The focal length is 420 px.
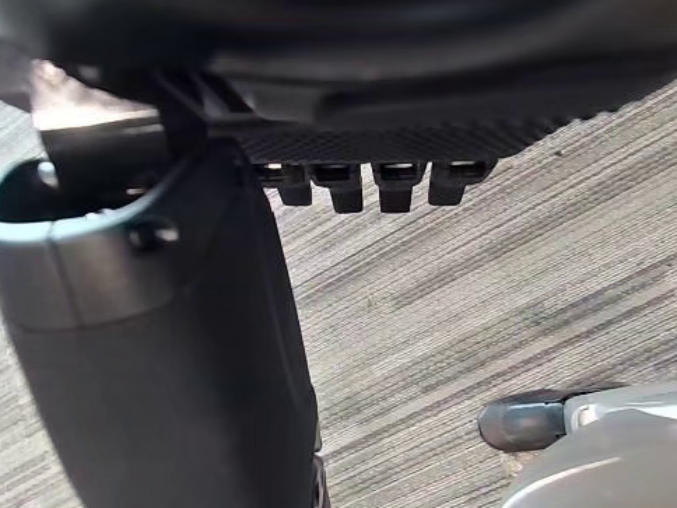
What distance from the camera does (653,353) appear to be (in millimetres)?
496

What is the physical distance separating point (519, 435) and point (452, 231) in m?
0.273

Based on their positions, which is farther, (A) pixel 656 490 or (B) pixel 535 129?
(A) pixel 656 490

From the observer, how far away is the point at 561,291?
535 millimetres

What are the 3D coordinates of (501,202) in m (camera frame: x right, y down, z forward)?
(0.226, -0.071, 0.576)

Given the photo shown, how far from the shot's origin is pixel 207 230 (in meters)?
0.052

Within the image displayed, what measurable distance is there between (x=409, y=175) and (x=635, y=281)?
542 mm

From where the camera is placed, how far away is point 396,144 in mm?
75

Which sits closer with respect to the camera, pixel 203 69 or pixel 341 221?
pixel 203 69

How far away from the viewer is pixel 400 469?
0.557 meters

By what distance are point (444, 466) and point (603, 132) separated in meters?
0.490

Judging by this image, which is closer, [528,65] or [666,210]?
[528,65]

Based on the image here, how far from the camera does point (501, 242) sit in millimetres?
567

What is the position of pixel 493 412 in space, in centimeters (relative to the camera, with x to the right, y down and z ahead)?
(19.5, 19.9, 51.8)

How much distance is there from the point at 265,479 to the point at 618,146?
2.100 feet

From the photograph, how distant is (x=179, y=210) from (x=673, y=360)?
0.624 metres

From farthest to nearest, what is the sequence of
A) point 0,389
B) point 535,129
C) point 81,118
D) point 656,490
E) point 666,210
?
1. point 0,389
2. point 666,210
3. point 656,490
4. point 535,129
5. point 81,118

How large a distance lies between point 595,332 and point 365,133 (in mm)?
560

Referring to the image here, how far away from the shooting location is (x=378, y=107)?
54mm

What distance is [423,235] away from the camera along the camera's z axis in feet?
1.963

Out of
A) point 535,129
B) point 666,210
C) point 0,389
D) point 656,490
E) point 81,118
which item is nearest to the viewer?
point 81,118

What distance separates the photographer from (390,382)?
0.578 m

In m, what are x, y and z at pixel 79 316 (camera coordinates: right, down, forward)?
(-0.027, 0.007, 0.045)
